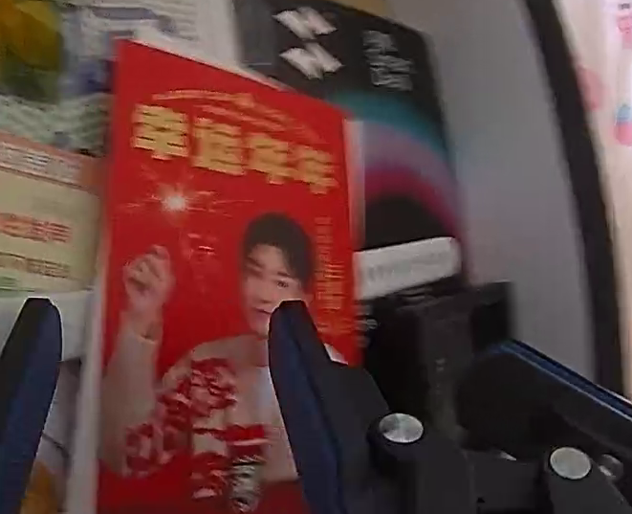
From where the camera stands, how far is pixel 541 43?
216mm

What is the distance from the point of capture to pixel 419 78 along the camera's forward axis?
0.753 feet

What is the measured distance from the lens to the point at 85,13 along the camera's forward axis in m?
0.14

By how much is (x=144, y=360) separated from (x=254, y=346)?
1.20 inches

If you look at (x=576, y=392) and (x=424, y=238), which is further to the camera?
(x=424, y=238)

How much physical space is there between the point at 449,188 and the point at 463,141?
0.094ft

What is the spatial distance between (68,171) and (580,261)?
18.4cm

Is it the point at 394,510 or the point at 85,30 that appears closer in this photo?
the point at 394,510

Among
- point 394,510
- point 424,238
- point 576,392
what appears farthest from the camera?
point 424,238

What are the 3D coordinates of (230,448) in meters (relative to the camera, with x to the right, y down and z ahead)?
(-0.019, 0.048, 0.143)

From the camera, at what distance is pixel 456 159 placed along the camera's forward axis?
25.4 centimetres

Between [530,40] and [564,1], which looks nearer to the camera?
[530,40]

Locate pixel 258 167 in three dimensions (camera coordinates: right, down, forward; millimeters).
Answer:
(-15, -24, 158)

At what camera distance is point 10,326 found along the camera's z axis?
0.11 m

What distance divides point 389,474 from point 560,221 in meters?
0.17

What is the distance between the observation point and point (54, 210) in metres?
0.12

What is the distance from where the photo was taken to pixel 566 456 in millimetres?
83

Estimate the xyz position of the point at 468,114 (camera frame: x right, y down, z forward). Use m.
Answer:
(0.068, -0.059, 0.247)

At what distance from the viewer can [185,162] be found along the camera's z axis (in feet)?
0.47

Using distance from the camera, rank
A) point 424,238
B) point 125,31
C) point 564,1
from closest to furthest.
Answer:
1. point 125,31
2. point 424,238
3. point 564,1

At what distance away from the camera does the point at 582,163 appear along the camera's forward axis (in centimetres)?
21.0

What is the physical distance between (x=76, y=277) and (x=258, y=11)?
105 mm

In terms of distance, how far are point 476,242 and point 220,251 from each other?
138mm
